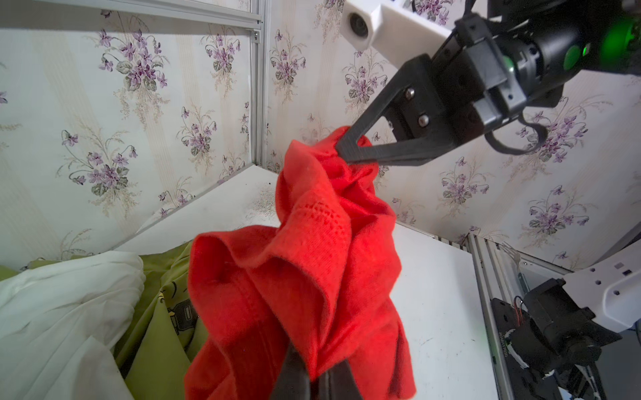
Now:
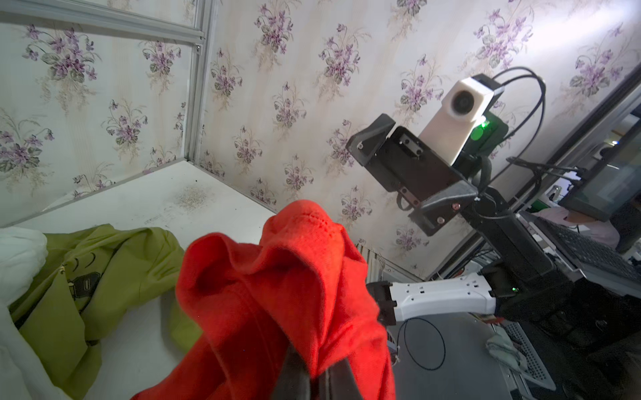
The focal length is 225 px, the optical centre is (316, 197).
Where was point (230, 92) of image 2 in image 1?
[292, 79]
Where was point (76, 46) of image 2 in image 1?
[145, 50]
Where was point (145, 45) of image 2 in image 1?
[207, 40]
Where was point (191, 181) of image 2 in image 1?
[265, 184]
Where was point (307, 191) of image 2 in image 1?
[393, 176]
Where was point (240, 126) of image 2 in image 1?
[306, 115]
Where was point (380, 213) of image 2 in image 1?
[502, 188]
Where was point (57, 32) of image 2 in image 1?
[127, 36]
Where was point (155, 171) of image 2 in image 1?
[229, 180]
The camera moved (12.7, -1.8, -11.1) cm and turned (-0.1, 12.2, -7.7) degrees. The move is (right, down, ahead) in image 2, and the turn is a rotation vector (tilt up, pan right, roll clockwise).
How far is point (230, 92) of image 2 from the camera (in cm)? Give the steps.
Same point in image 1: (292, 79)
Lens distortion: small, but non-square pixels can throw off triangulation
Depth by eye ~ 76.4 cm
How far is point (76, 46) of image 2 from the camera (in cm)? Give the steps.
Same point in image 1: (145, 50)
Lens distortion: small, but non-square pixels can throw off triangulation
Depth by eye ~ 46.6 cm
